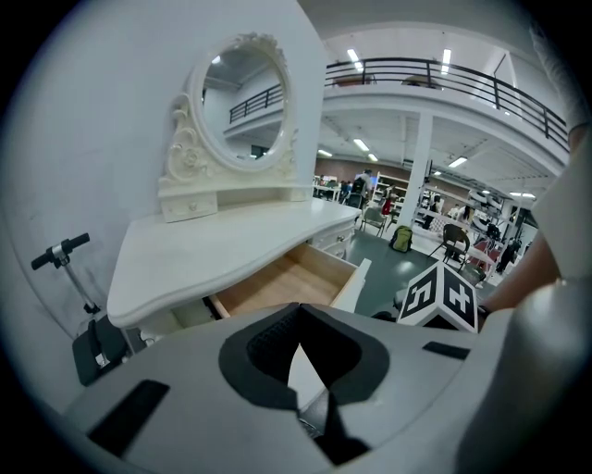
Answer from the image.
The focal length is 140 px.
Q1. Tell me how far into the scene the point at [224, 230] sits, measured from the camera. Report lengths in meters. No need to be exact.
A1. Approximately 0.34 meters.

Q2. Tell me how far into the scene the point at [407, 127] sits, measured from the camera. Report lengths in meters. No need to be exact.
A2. Approximately 2.21 meters.

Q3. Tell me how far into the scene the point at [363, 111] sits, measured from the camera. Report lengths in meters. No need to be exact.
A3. Approximately 2.12 meters.

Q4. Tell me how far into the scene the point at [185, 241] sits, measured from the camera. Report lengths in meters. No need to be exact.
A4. Approximately 0.26 meters.

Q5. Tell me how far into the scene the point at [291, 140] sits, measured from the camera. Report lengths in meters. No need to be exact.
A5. Approximately 0.70 meters.

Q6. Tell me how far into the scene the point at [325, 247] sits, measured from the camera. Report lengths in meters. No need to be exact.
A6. Approximately 0.56 meters.

